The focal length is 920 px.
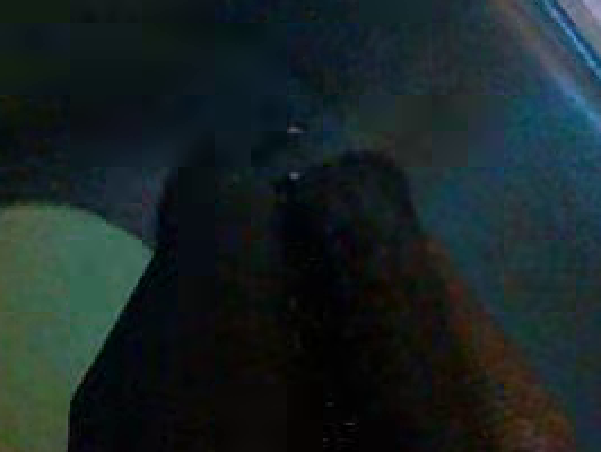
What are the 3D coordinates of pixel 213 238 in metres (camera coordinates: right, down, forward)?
(-0.007, 0.001, 0.077)

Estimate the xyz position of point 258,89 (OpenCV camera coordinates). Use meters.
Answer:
(-0.017, -0.056, 0.368)

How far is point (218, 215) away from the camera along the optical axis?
0.080m

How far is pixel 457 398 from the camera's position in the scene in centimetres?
6.7

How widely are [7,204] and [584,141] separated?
0.742 feet

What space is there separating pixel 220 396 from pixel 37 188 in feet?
0.899

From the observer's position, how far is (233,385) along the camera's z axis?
65 millimetres

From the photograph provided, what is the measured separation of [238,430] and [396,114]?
33.0cm

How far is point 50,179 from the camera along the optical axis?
0.326 meters

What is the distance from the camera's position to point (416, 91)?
37.8cm

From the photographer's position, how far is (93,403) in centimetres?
6.9

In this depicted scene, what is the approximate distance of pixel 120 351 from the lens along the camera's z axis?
0.237 feet

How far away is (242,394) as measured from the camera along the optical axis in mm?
65

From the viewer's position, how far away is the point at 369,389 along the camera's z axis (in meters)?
0.069

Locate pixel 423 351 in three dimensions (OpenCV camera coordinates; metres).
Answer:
(0.009, 0.009, 0.070)
